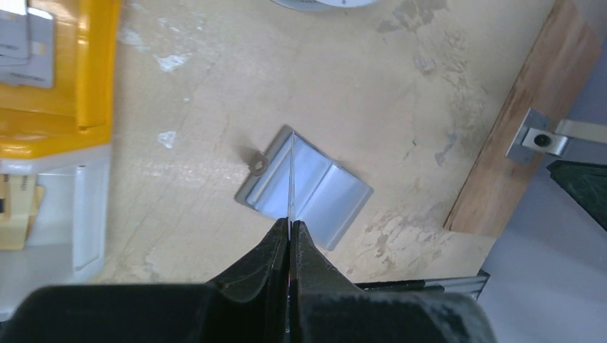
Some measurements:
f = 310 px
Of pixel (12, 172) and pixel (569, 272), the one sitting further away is pixel (569, 272).
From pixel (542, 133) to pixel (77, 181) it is 70.1 centimeters.
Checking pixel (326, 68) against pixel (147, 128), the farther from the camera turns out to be pixel (326, 68).
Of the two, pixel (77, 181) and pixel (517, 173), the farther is pixel (517, 173).
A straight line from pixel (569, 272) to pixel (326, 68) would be 69.7 centimeters long.
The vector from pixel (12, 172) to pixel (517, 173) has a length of 77.6 centimeters.
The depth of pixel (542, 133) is 56.5 centimeters.
